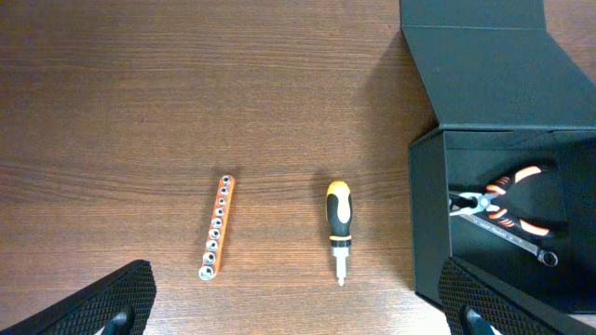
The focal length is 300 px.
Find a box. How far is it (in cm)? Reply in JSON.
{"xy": [512, 93], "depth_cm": 33.6}
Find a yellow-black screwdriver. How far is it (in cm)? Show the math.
Pixel: (338, 191)
Opposite edges: (339, 181), (339, 284)
Apparent size = 284 - 181 = 103 px
True size ~ 12.0 cm
Depth = focal length * true size / apparent size = 300 * 12.0 / 103 = 35.0 cm
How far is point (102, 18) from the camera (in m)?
0.401
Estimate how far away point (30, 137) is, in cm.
37.4
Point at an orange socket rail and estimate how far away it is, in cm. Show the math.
Pixel: (214, 246)
Opposite edges: (206, 279), (230, 176)
Apparent size = sqrt((230 - 206)**2 + (279 - 176)**2) = 106 px
True size ~ 11.9 cm
Depth = focal length * true size / apparent size = 300 * 11.9 / 106 = 33.7 cm
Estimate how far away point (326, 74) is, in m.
0.398
